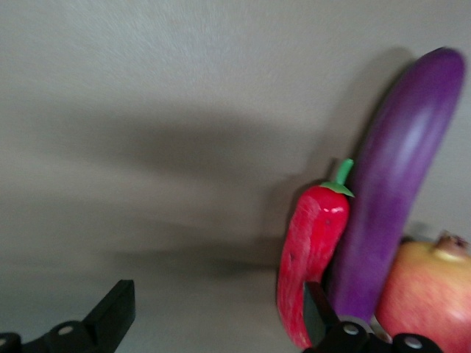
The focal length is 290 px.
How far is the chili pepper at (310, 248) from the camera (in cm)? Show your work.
True size ≈ 3.1 cm
Endpoints: (284, 241), (332, 255)
Size in pixels = √((332 − 284)² + (255 − 241)²) = 50 px
Distance from the camera = focal length × true size / size in pixels = 290 × 3.1 / 50 = 18.0 cm
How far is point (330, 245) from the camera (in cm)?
17.8
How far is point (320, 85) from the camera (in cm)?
17.7
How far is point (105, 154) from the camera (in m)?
0.166
